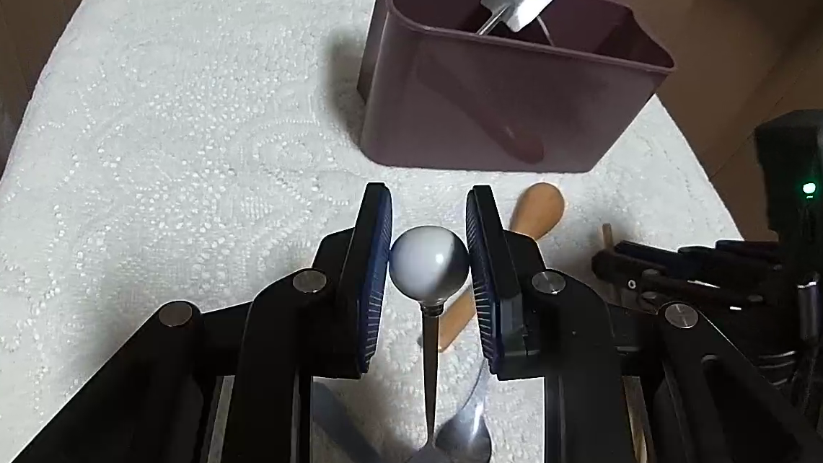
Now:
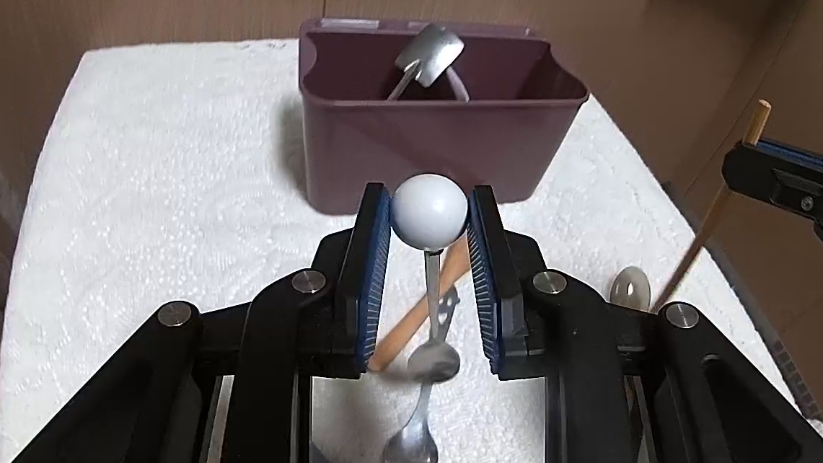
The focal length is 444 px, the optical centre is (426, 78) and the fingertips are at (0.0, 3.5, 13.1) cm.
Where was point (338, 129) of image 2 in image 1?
[418, 60]
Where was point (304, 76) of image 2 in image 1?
out of view
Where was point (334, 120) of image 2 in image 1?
[417, 49]
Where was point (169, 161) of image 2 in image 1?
[198, 86]
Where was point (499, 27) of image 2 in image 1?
out of view
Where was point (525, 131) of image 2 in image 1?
[613, 93]
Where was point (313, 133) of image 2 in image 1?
[389, 61]
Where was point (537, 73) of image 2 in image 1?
[613, 39]
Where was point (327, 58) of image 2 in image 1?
out of view
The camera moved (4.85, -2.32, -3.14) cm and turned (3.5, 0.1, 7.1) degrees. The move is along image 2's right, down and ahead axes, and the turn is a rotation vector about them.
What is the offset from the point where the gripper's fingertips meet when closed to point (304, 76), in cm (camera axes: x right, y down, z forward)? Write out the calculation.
In image 1: out of view, so can't triangulate
Estimated depth ≈ 24.5 cm
Right of the camera ≈ -6.9 cm
Down from the camera ≈ -0.1 cm
From the fingertips = (right, down, depth) − fingertips = (-6.9, -0.1, 24.5) − (0.0, 3.5, 13.1) = (-6.9, -3.6, 11.4) cm
Between the fingers? no
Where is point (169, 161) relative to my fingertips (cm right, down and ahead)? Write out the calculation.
In image 1: (198, 86)
Lens distortion: too large to triangulate
Estimated depth ≈ 29.3 cm
Right of the camera ≈ -19.5 cm
Down from the camera ≈ 6.3 cm
From the fingertips = (right, down, depth) − fingertips = (-19.5, 6.3, 29.3) − (0.0, 3.5, 13.1) = (-19.5, 2.8, 16.2) cm
Between the fingers? no
